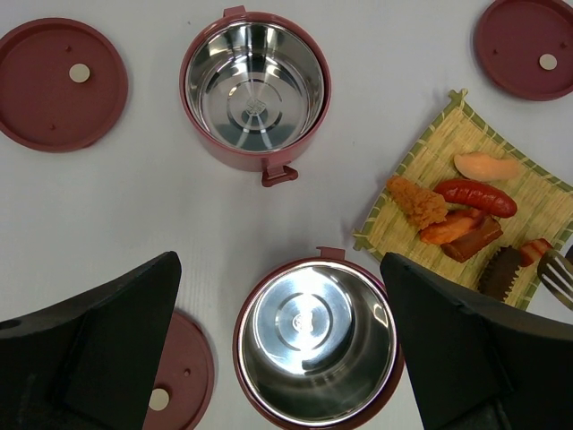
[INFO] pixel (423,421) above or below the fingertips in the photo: below
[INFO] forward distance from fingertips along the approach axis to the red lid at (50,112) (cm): 24.0
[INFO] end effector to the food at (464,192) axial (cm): 18.5
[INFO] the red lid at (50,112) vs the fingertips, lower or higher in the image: higher
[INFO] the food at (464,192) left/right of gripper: right
